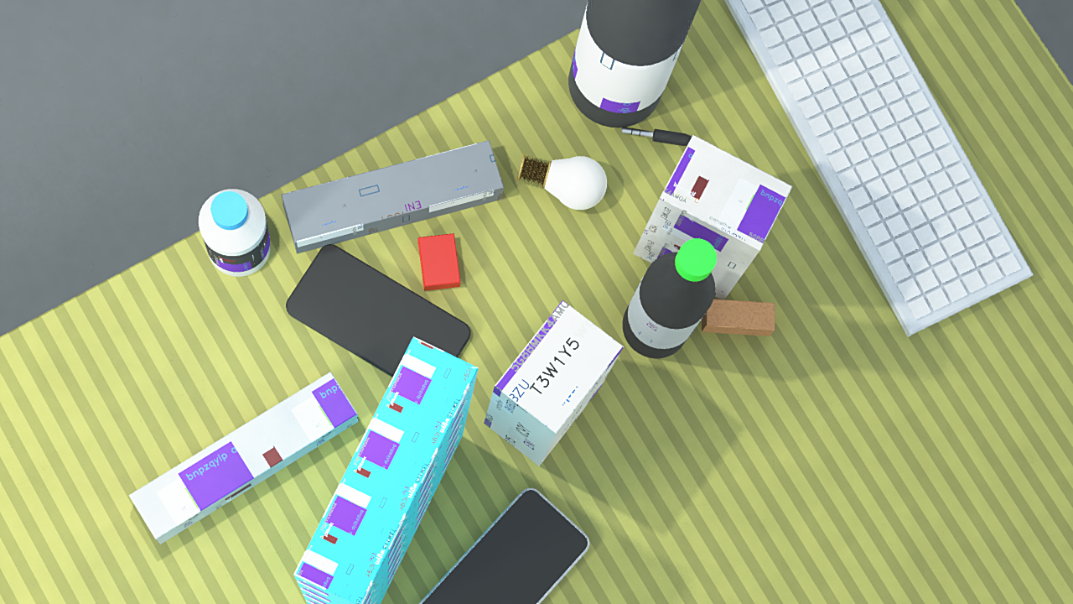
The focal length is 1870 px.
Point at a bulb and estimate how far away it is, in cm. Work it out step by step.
Position in the image: (567, 179)
Edge pixels: (519, 167), (606, 189)
Size in the image = √((606 - 519)² + (189 - 167)²) = 90 px
Physical size ≈ 7.9 cm
Distance = focal length × physical size / size in the image = 1870 × 7.9 / 90 = 164.1 cm
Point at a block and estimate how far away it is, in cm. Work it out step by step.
Position in the image: (438, 262)
Edge pixels: (435, 235), (442, 288)
Size in the image = √((442 - 435)² + (288 - 235)²) = 53 px
Physical size ≈ 4.8 cm
Distance = focal length × physical size / size in the image = 1870 × 4.8 / 53 = 169.4 cm
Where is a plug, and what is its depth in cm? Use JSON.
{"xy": [660, 136], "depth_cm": 169.9}
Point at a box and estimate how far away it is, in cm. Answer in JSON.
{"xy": [739, 318], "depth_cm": 164.9}
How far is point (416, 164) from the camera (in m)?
1.646
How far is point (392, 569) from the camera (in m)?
1.510
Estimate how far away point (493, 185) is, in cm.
164.7
